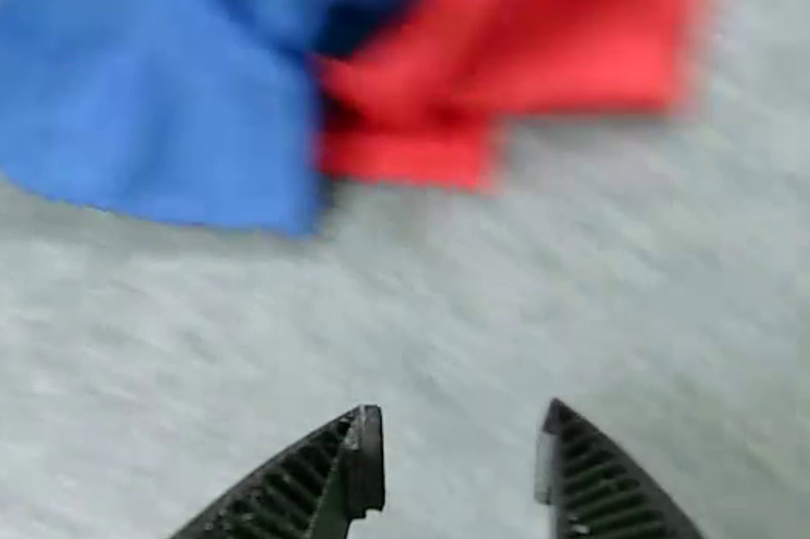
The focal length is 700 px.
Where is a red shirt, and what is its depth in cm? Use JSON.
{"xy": [552, 42], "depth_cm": 22.9}
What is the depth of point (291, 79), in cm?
23.3
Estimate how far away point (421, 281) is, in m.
0.244
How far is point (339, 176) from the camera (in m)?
0.255
